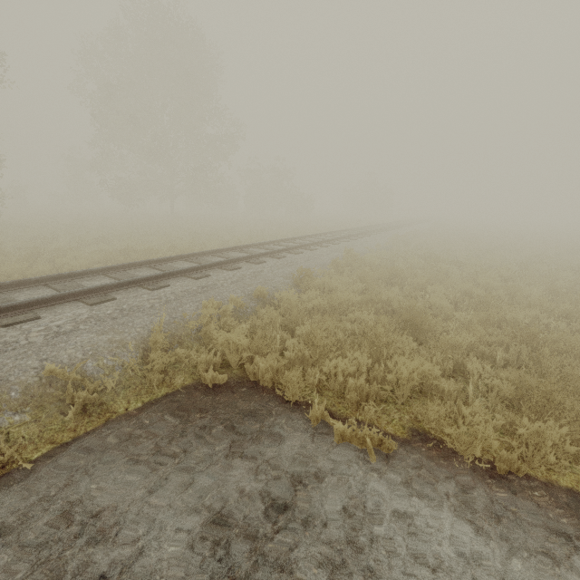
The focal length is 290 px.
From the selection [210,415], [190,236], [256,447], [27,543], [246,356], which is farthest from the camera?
[190,236]

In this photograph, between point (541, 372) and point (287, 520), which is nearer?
point (287, 520)

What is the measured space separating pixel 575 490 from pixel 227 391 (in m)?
4.17

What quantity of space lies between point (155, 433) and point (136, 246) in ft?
35.7

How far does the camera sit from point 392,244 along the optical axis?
17.1m

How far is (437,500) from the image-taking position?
2932mm

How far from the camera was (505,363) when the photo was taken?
5238 millimetres

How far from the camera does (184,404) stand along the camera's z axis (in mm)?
4031

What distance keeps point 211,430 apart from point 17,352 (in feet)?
9.89

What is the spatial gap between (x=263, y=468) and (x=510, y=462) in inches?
107

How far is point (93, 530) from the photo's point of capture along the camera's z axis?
8.36 feet

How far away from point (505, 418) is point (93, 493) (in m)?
5.03

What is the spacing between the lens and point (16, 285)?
19.7ft

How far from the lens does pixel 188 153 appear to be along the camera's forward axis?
1192 inches

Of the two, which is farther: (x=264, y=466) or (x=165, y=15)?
(x=165, y=15)

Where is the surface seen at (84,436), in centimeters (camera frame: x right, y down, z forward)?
(-243, 173, 343)

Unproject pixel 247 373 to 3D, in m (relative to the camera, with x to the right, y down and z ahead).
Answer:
(-0.67, 1.32, 4.58)

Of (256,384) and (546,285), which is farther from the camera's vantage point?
(546,285)

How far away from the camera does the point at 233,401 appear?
4.13 metres

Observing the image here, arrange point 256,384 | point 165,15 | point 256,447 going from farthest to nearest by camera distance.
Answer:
point 165,15 → point 256,384 → point 256,447

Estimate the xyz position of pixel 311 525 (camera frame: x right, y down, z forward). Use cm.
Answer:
(20, 217, 268)

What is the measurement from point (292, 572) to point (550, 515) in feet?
8.36
